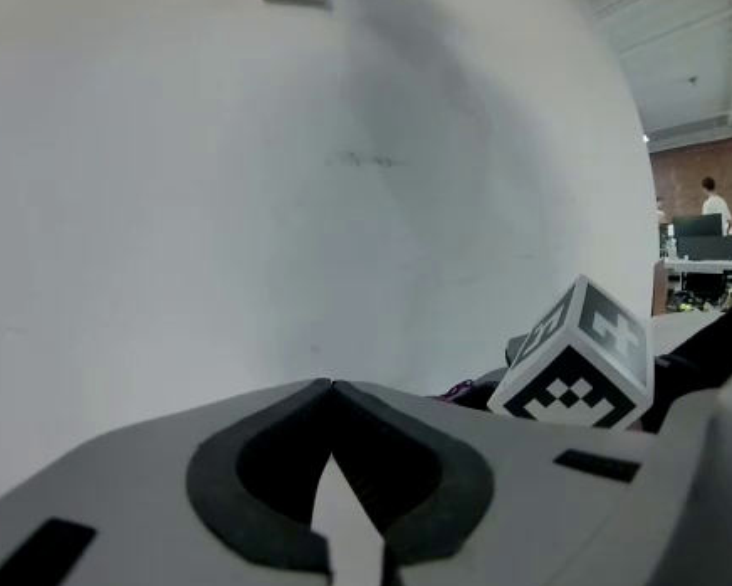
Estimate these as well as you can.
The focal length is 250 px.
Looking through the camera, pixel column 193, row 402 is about 21 cm away.
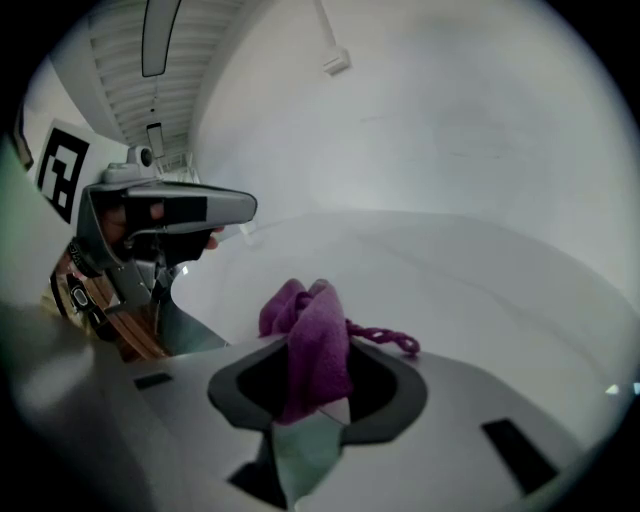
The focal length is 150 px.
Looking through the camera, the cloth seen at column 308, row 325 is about 9 cm away.
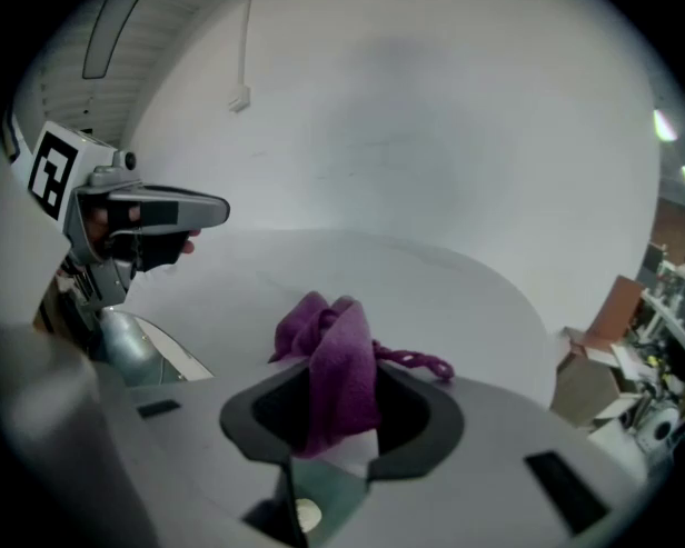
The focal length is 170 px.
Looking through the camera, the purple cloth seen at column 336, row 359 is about 9 cm away.
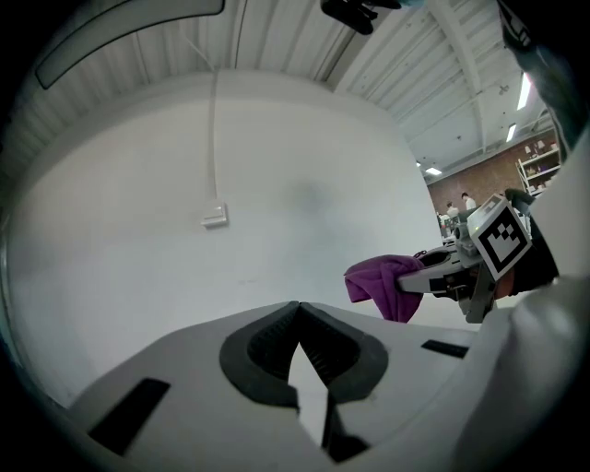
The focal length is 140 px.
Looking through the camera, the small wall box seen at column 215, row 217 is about 44 cm away.
